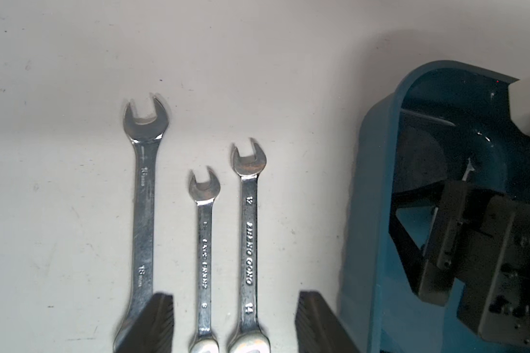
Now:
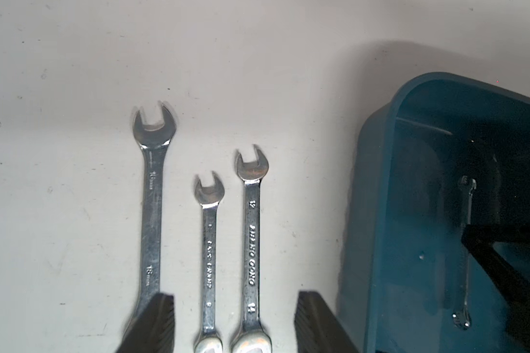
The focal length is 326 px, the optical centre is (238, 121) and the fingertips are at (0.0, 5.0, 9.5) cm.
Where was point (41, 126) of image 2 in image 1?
[26, 120]
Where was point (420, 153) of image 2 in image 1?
[424, 145]
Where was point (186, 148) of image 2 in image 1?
[180, 142]
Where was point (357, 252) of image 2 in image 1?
[359, 249]
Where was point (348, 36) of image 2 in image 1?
[350, 28]
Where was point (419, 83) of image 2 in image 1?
[424, 72]
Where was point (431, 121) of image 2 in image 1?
[436, 112]
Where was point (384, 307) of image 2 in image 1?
[387, 306]
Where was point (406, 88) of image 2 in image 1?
[411, 77]
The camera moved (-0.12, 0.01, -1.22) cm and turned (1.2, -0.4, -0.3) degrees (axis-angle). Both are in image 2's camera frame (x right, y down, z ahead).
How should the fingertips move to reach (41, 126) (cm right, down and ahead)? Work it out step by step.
Match in image 1: (26, 120)
Lens distortion: small
Without the rotation = (26, 120) rotated by (-1.2, 0.4, 0.3) degrees = (29, 126)
Disparity in x = 29 - 41 = -12 px
Pixels from centre = 29 - 238 = -209 px
Depth = (focal length * move right - pixels from centre * move ahead) / disparity = (326 * (-0.12) - (-209) * (-1.22)) / (-12) = (-39.12 - 254.98) / (-12) = -294.1 / (-12) = 24.5 cm
Right of the camera = (x - centre x) * depth / focal length = (41 - 238) * 24.5 / 326 = -14.8 cm
Down from the camera = (y - centre y) * depth / focal length = (126 - 121) * 24.5 / 326 = 0.4 cm
Offset = (right, down, depth) - fingertips = (-14.8, 0.4, 24.5) - (0.0, 5.0, 9.5) = (-14.8, -4.6, 15.0) cm
Between the fingers? no
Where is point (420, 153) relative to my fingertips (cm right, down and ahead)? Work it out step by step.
Match in image 1: (424, 145)
Lens distortion: small
Without the rotation = (424, 145) rotated by (-1.2, 0.4, 0.3) degrees = (427, 153)
Disparity in x = 427 - 420 = 7 px, too small to triangulate
Depth by eye ≈ 29.1 cm
Right of the camera ≈ 16.3 cm
Down from the camera ≈ 2.7 cm
Offset = (right, down, depth) - fingertips = (16.3, 2.7, 29.1) - (0.0, 5.0, 9.5) = (16.3, -2.3, 19.6) cm
Between the fingers? no
